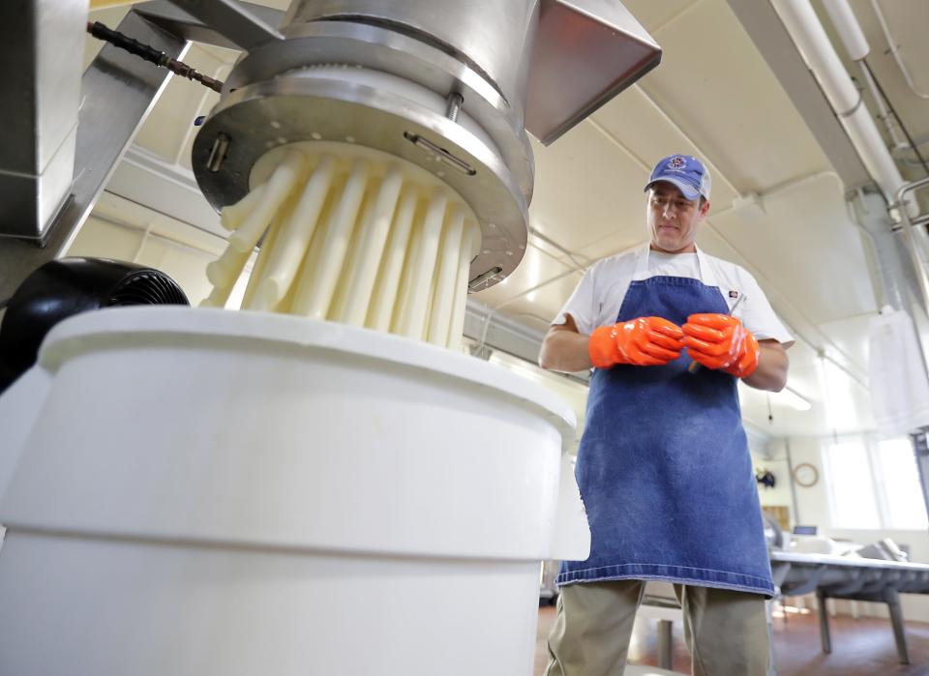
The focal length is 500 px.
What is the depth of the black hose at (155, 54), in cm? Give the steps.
Opposite edges: (86, 25), (222, 88)
Real size: about 13.7 cm
Size in pixels = sqrt((222 - 86)^2 + (88 - 25)^2) = 150 px
Depth = focal length * real size / size in pixels = 500 * 13.7 / 150 = 45.7 cm
